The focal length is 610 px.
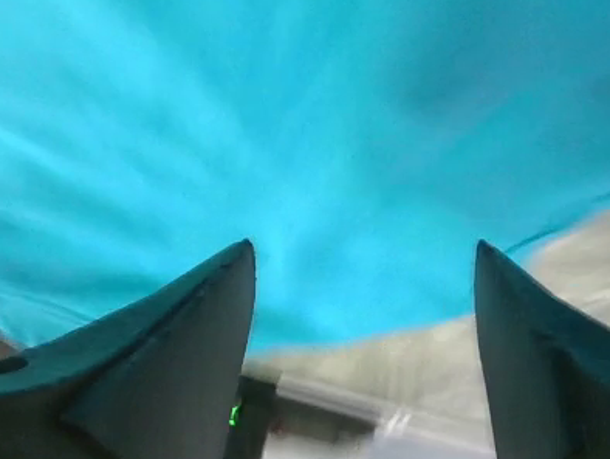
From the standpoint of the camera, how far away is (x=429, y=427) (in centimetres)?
42.3

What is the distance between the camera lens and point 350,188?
0.23m

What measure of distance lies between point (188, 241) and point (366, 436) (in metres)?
0.24

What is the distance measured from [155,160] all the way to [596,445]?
203 millimetres

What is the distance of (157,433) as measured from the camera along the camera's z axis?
9.4cm

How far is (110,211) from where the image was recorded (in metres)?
0.27

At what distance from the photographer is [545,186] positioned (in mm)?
216

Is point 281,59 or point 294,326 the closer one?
point 281,59

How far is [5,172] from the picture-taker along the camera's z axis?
0.849ft

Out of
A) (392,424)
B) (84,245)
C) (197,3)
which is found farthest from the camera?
(392,424)

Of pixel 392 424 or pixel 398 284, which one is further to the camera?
pixel 392 424

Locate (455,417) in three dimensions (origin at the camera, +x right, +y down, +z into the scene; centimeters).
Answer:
(10.1, 12.5, 40.5)

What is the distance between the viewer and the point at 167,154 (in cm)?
23.4

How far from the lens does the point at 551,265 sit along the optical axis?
25.6cm

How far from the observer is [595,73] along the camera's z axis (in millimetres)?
173

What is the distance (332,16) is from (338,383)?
0.26m

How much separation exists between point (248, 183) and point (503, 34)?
0.374 feet

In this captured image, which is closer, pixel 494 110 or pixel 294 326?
pixel 494 110

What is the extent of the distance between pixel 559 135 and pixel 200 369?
0.14 m

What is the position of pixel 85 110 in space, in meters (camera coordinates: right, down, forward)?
(-0.077, -0.042, 0.222)

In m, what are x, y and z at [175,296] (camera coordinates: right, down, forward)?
(-0.022, 0.012, 0.111)

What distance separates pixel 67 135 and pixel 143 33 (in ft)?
0.21

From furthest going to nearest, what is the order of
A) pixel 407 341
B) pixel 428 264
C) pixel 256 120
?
1. pixel 407 341
2. pixel 428 264
3. pixel 256 120
